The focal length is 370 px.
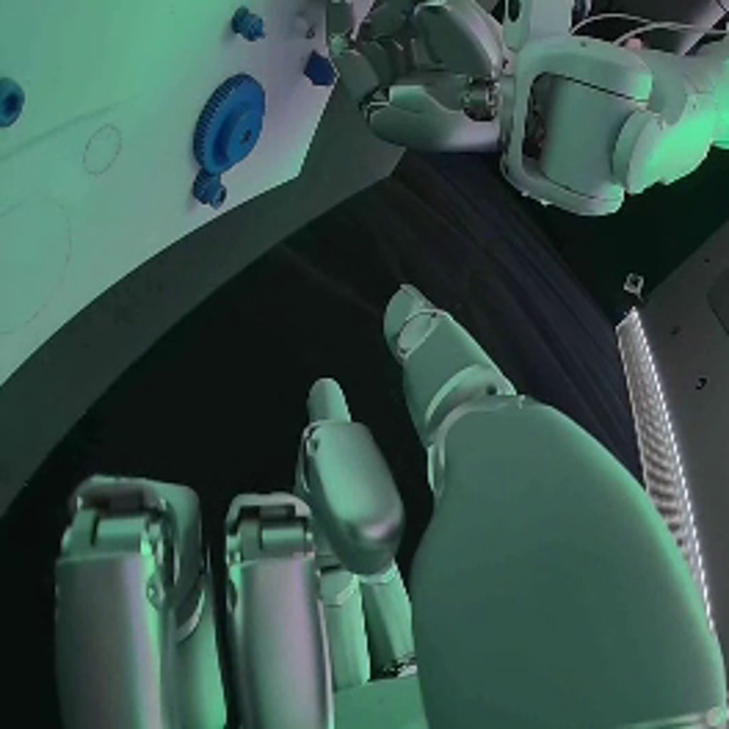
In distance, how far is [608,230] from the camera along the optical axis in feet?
7.894

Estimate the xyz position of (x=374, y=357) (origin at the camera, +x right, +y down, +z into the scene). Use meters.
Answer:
(0.022, -0.013, 0.863)

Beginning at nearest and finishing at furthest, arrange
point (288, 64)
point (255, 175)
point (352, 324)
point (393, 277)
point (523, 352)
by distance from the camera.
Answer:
point (288, 64) < point (255, 175) < point (352, 324) < point (393, 277) < point (523, 352)

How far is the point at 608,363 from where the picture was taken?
7.339 ft

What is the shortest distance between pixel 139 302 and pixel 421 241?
1.136 meters

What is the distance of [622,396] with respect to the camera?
2115 millimetres

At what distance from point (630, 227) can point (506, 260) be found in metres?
1.442

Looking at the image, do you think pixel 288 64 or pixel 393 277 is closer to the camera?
pixel 288 64

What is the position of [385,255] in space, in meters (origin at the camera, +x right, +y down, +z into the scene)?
(0.058, -0.263, 1.114)

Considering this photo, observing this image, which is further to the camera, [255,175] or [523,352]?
[523,352]

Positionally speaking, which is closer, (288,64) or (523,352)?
(288,64)

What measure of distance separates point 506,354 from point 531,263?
41.41 inches

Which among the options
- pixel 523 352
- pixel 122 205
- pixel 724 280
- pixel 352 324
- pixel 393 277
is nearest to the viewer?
pixel 122 205

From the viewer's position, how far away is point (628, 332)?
246.3 cm

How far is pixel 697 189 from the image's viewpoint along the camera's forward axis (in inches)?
80.69

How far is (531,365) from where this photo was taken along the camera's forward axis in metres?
1.372

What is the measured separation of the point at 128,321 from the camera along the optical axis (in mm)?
286

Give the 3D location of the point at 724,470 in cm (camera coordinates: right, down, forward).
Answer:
(168.0, 31.8, 116.8)

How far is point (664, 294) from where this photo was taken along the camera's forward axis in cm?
228.0

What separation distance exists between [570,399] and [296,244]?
4.172 feet

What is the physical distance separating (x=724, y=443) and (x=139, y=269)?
2.175 meters

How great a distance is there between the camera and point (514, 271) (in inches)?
70.89

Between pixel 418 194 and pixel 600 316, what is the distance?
2119 millimetres
